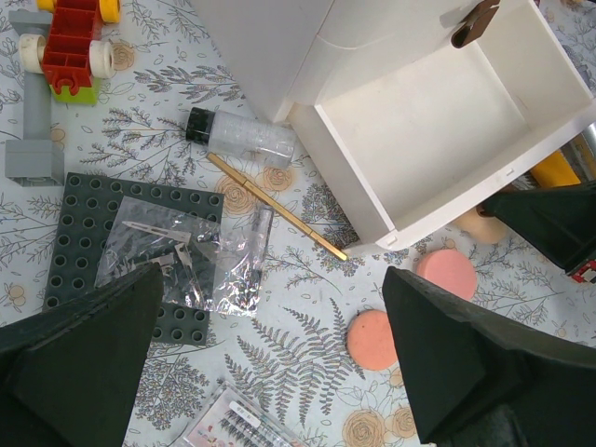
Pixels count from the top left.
Need to move the gripper away from the white organizer tray at (427,137) — which way sideways should it go?
=> left
Taking the white organizer tray at (427,137) as the fixed target, in which direction, right or left, must the grey studded baseplate at (96,193) travel within the frame?
=> right
Would a 84 millimeters advance along the gripper axis leave the fingertips short of the level of the grey studded baseplate at (96,193)? Write 1 for yes and 0 for no.
=> 1
